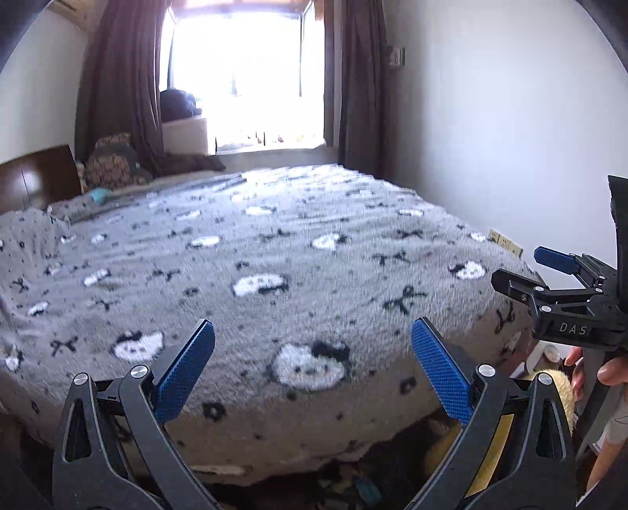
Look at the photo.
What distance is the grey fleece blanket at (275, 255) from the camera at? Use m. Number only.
0.493
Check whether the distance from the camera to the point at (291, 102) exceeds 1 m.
Yes.
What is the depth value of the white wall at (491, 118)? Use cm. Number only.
94.1
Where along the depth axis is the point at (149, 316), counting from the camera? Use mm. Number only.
315
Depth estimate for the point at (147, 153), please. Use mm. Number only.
1296
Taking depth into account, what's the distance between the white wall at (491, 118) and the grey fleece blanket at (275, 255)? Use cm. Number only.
140.3
